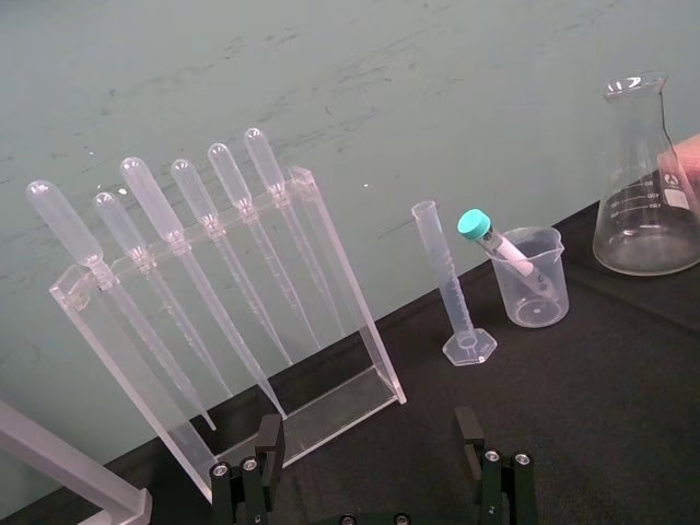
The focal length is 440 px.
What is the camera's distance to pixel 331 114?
1.935ft

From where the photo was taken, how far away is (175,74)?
0.520 meters

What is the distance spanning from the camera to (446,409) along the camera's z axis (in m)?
0.294

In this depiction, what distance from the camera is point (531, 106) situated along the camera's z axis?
26.77 inches

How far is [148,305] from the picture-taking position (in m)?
0.577

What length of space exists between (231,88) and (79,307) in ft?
1.257

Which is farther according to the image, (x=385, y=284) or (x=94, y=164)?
(x=385, y=284)

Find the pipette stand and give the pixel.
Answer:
(208,317)

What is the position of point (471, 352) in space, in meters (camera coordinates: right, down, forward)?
(0.088, 0.067, 0.322)

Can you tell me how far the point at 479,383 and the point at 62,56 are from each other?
55.2 cm

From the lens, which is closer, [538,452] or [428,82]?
[538,452]

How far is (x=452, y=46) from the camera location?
611 mm

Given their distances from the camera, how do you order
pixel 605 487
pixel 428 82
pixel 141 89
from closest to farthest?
pixel 605 487, pixel 141 89, pixel 428 82

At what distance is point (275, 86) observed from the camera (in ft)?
1.830

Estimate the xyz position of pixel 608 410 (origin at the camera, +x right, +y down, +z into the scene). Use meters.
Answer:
(0.146, 0.085, 0.246)

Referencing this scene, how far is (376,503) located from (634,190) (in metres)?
0.282

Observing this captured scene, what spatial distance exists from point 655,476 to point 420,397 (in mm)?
144

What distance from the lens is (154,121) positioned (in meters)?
0.529
